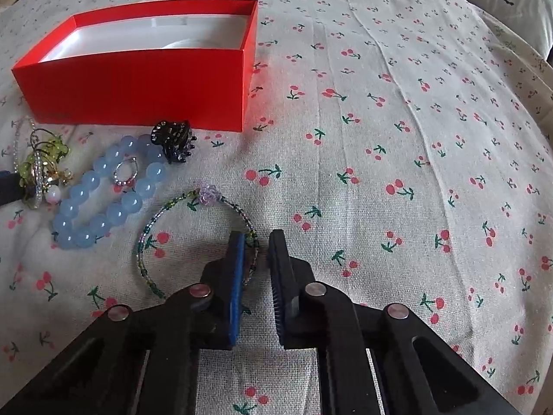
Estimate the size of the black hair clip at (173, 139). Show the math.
Actual size ≈ 2.2 cm
Edges: (173, 122), (173, 162)
Apparent size = 162 - 122 = 40 px
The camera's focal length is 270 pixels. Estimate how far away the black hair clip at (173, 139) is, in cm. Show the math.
Depth = focal length * actual size / apparent size = 270 * 2.2 / 40 = 14.8 cm
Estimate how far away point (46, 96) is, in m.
0.143
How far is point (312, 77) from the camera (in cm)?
19.9
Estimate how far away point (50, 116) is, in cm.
15.9
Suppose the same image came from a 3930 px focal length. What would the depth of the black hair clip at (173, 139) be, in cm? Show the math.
Depth = focal length * actual size / apparent size = 3930 * 2.2 / 40 = 216.2 cm
